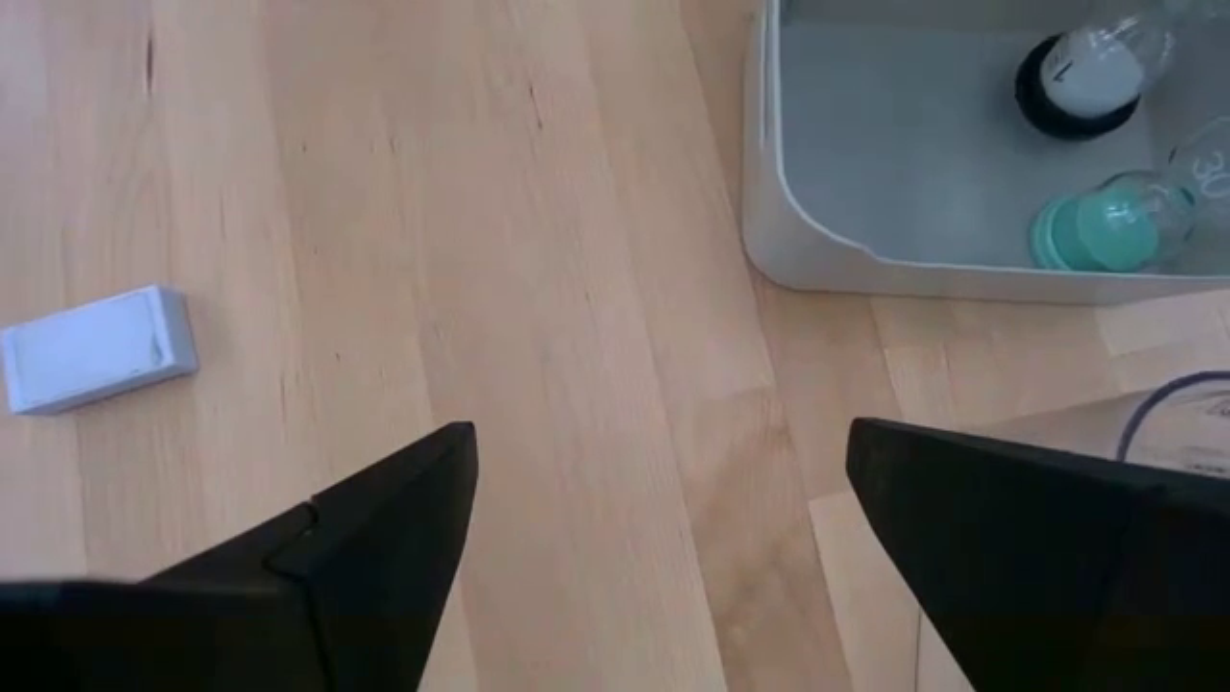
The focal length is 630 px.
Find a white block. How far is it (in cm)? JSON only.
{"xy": [97, 346], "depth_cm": 24.0}
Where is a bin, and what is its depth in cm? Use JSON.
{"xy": [1000, 156], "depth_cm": 27.3}
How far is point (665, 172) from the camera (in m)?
0.272
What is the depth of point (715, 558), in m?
0.247
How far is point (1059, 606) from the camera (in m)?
0.065
